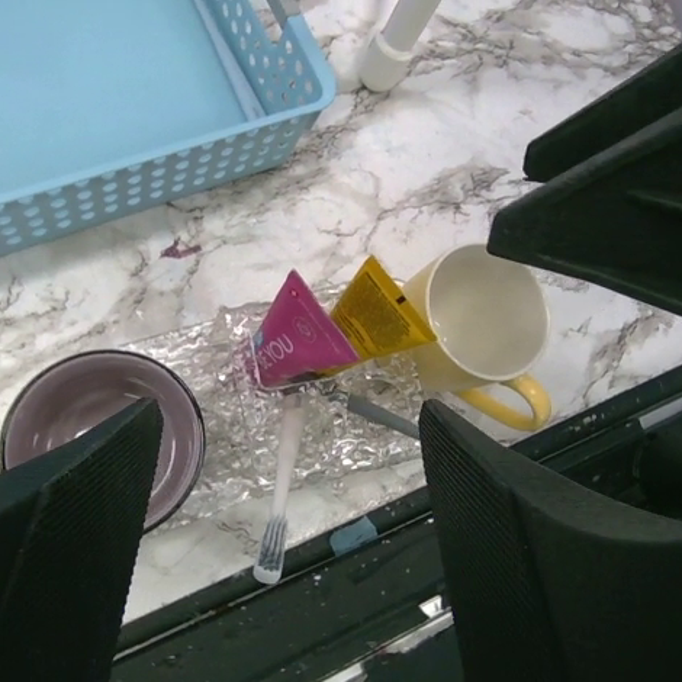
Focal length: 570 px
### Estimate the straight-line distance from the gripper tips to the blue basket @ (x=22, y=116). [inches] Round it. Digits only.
13

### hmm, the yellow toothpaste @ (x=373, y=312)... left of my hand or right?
right

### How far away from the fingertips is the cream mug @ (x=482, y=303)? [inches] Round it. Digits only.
10

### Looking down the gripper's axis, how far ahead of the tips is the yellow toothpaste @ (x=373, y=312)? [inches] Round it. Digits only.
4

